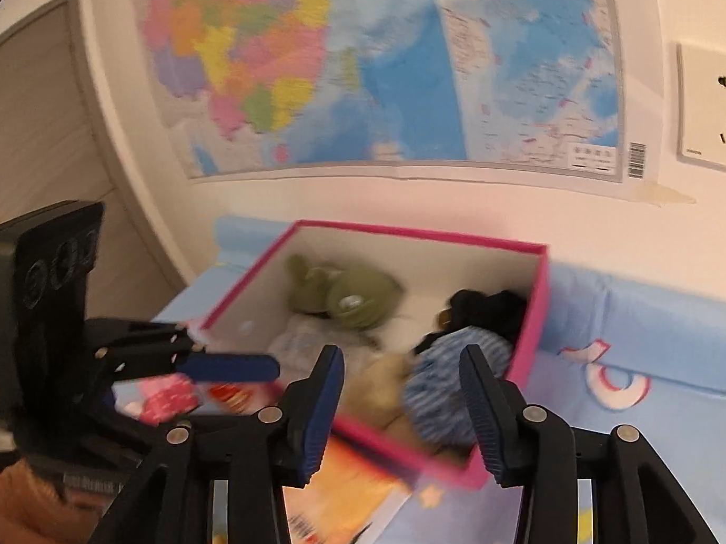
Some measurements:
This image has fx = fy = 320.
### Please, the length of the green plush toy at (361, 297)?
11.6 cm.

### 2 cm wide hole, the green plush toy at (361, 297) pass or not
No.

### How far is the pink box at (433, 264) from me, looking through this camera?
30.7 cm.

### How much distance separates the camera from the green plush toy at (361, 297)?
30.6 cm.

